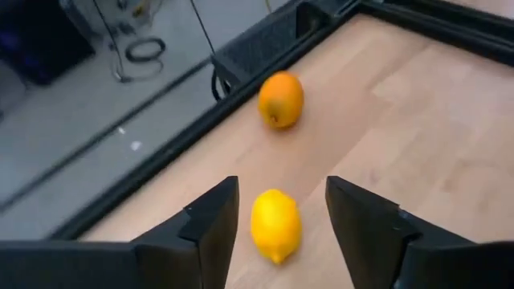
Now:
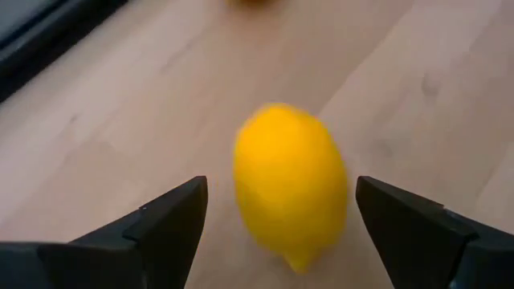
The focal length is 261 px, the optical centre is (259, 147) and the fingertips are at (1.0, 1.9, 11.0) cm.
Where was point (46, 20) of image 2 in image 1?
[182, 139]
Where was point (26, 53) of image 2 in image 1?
[172, 155]
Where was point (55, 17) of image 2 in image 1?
[189, 136]
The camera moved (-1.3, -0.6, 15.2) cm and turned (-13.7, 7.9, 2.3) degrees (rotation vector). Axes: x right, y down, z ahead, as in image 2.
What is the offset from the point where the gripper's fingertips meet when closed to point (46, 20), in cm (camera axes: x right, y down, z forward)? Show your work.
Same point in image 1: (182, 139)
Lens distortion: small
Corrected for the turn = (182, 139) rotated by (13.7, -7.9, -2.3) degrees = (135, 77)
Shift in x = 135 - 46 = 89 px
Pixels from centre = 135 - 259 = -124 px
Depth = (focal length * move right - pixels from centre * move ahead) / shift = (261 * (-1.3) - (-124) * 15.2) / 89 = (-339.3 - (-1884.8)) / 89 = 1545.5 / 89 = 17.4 cm
Right of the camera ~ -14.4 cm
Down from the camera ~ -8.5 cm
From the fingertips = (right, down, depth) - fingertips = (-14.4, -8.5, 17.4) - (1.0, 1.9, 11.0) = (-15.4, -10.4, 6.4) cm
Between the fingers? no
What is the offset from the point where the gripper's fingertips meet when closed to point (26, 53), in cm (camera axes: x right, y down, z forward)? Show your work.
Same point in image 1: (172, 155)
Lens distortion: small
Corrected for the turn = (172, 155) rotated by (13.7, -7.9, -2.3) degrees = (126, 95)
Shift in x = 126 - 26 = 100 px
Pixels from centre = 126 - 259 = -133 px
Depth = (focal length * move right - pixels from centre * move ahead) / shift = (261 * (-1.3) - (-133) * 15.2) / 100 = (-339.3 - (-2021.6)) / 100 = 1682.3 / 100 = 16.8 cm
Right of the camera ~ -15.2 cm
Down from the camera ~ -6.1 cm
From the fingertips = (right, down, depth) - fingertips = (-15.2, -6.1, 16.8) - (1.0, 1.9, 11.0) = (-16.2, -8.0, 5.8) cm
Between the fingers? no
